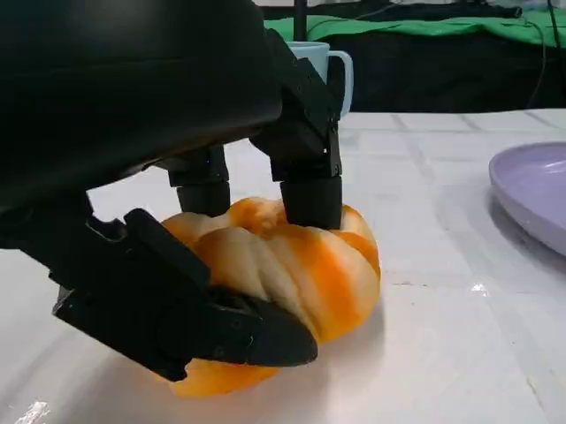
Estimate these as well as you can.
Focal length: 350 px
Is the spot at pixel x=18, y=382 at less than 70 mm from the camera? nope
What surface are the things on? A white tabletop
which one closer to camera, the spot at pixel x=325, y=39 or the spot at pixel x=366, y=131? the spot at pixel x=366, y=131
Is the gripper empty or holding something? Holding something
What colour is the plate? The plate is light purple.
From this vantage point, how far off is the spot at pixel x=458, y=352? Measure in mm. 144 mm
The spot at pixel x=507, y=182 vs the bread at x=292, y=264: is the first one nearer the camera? nope
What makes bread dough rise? Gas produced by yeast
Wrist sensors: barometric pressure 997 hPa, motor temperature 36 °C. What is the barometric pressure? The barometric pressure is 997 hPa.
